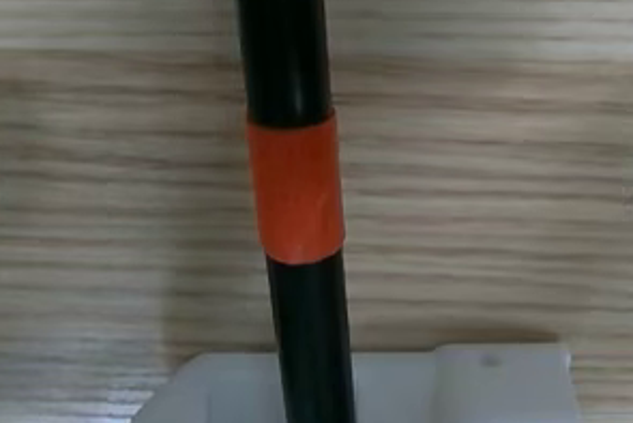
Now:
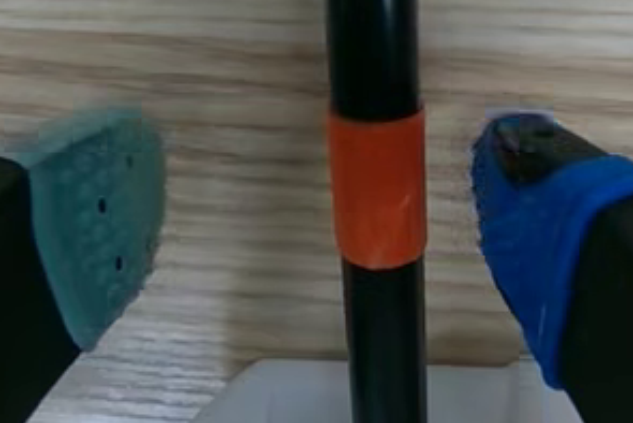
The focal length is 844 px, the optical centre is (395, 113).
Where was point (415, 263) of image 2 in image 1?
[333, 256]
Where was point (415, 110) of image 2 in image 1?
[330, 113]
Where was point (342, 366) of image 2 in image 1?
[273, 357]
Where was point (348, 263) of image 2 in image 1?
[271, 259]
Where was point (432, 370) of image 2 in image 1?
[357, 357]
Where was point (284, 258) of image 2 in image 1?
[216, 257]
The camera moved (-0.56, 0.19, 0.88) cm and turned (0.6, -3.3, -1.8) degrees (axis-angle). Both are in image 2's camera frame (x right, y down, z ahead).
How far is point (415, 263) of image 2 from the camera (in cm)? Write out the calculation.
Same point in image 1: (333, 256)
Lens distortion: small
Corrected for the turn = (333, 256) rotated by (-0.6, 3.3, 1.8) degrees = (377, 263)
Disparity in x = 377 - 415 = -38 px
Pixels from centre = 377 - 395 = -18 px
Depth = (focal length * move right - pixels from centre * move ahead) / disparity = (844 * (-0.56) - (-18) * 0.88) / (-38) = (-472.64 - (-15.84)) / (-38) = -456.8 / (-38) = 12.0 cm
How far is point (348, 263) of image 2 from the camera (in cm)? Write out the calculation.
Same point in image 1: (271, 259)
Lens distortion: small
Corrected for the turn = (271, 259) rotated by (-0.6, 3.3, 1.8) degrees = (315, 264)
Disparity in x = 315 - 348 = -33 px
Pixels from centre = 315 - 395 = -80 px
Depth = (focal length * move right - pixels from centre * move ahead) / disparity = (844 * (-0.56) - (-80) * 0.88) / (-33) = (-472.64 - (-70.4)) / (-33) = -402.24 / (-33) = 12.2 cm
